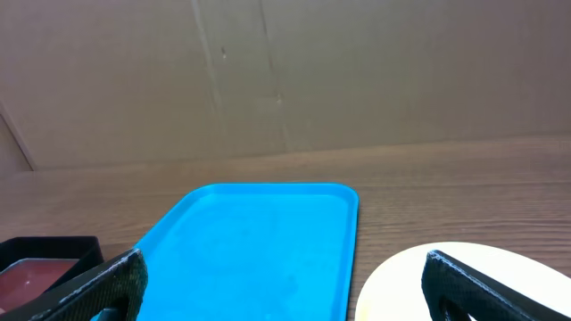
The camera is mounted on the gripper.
Query: Where is the blue plate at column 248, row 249 left-right relative to the gripper fingers, and how far?
1: right 47 mm
2: left 47 mm
Result: 2: left 47 mm
Query: What's the remaining forward stroke to the blue plate?
1: 117 mm
2: 224 mm
3: 816 mm
4: 428 mm
Result: 2: 224 mm
